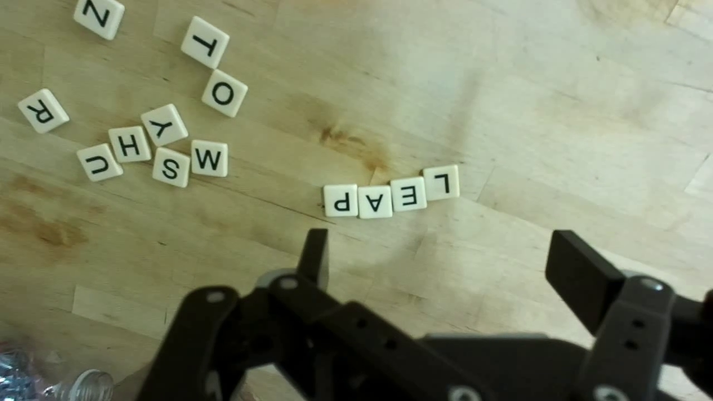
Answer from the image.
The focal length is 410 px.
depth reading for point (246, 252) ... 25 centimeters
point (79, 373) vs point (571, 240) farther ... point (79, 373)
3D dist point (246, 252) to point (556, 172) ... 19 centimeters
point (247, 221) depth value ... 24 centimeters
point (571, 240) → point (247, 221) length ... 17 centimeters
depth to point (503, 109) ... 22 centimeters
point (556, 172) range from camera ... 23 centimeters
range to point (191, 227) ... 24 centimeters
